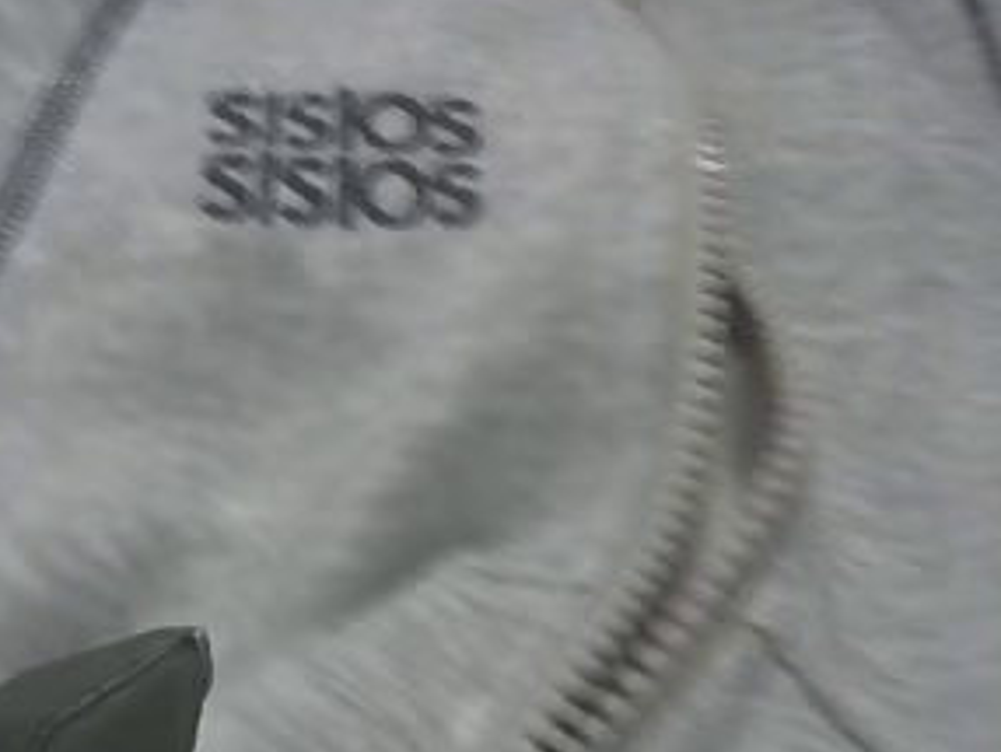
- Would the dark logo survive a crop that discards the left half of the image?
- no
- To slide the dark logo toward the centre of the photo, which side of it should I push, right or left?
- left
